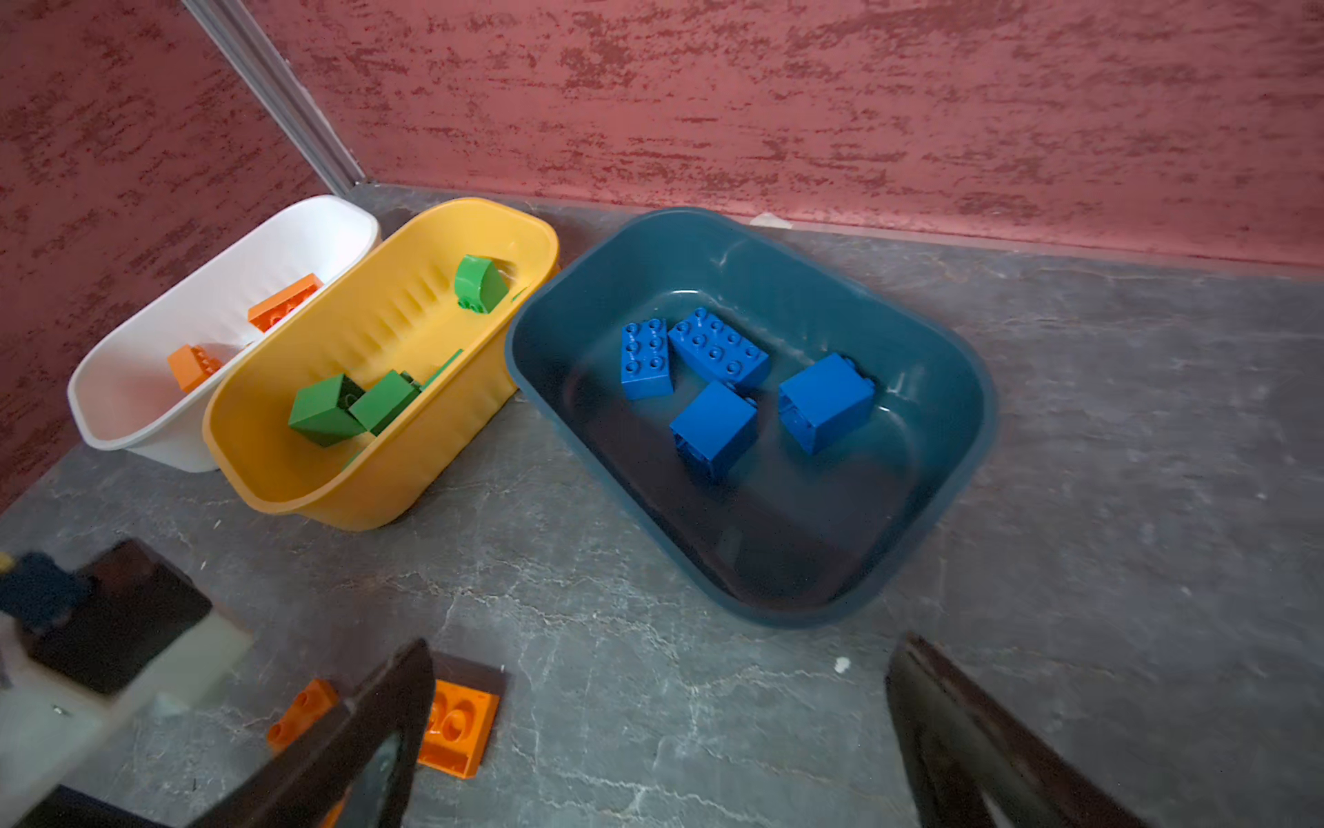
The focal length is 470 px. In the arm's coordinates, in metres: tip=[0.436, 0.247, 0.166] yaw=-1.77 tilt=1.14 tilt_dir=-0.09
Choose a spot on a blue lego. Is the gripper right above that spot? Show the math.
Blue lego: pixel (710, 343)
Going straight down, the gripper lands at: (725, 731)
Offset right in the image: about 0.014 m (measured parallel to the ground, though from here the point appears left of the landing spot)
Offset up in the image: about 0.196 m
Image right, in the arm's axes = (cos(yaw), sin(yaw)) = (cos(-1.77), sin(-1.77)) = (-0.198, -0.980)
Image up, in the arm's axes = (-sin(yaw), cos(yaw)) = (0.980, -0.198)
Move = offset right * image right + offset up * image up = 0.014 * (-0.198, -0.980) + 0.196 * (0.980, -0.198) = (0.189, -0.053) m
Goal = tip + move = (0.436, 0.247) + (0.189, -0.053) = (0.625, 0.194) m
Length of the move = sqrt(0.189^2 + (-0.053)^2) = 0.196 m
Lined up (within 0.02 m)? 0.196 >= 0.02, so no
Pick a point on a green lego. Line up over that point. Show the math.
Green lego: pixel (319, 415)
Going straight down, the gripper lands at: (725, 731)
Offset right in the image: about -0.265 m
Offset up in the image: about 0.178 m
Image right, in the arm's axes = (cos(yaw), sin(yaw)) = (cos(-1.77), sin(-1.77)) = (-0.198, -0.980)
Image up, in the arm's axes = (-sin(yaw), cos(yaw)) = (0.980, -0.198)
Move = offset right * image right + offset up * image up = -0.265 * (-0.198, -0.980) + 0.178 * (0.980, -0.198) = (0.227, 0.224) m
Goal = tip + move = (0.436, 0.247) + (0.227, 0.224) = (0.663, 0.471) m
Length of the move = sqrt(0.227^2 + 0.224^2) = 0.319 m
Lined up before the move (within 0.02 m)? 0.319 >= 0.02, so no
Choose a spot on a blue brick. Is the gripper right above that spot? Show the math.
Blue brick: pixel (825, 398)
Going straight down, the gripper lands at: (725, 731)
Offset right in the image: about 0.072 m
Offset up in the image: about 0.136 m
Image right, in the arm's axes = (cos(yaw), sin(yaw)) = (cos(-1.77), sin(-1.77)) = (-0.198, -0.980)
Image up, in the arm's axes = (-sin(yaw), cos(yaw)) = (0.980, -0.198)
Move = offset right * image right + offset up * image up = 0.072 * (-0.198, -0.980) + 0.136 * (0.980, -0.198) = (0.119, -0.097) m
Goal = tip + move = (0.436, 0.247) + (0.119, -0.097) = (0.555, 0.150) m
Length of the move = sqrt(0.119^2 + (-0.097)^2) = 0.154 m
Lined up (within 0.02 m)? 0.154 >= 0.02, so no
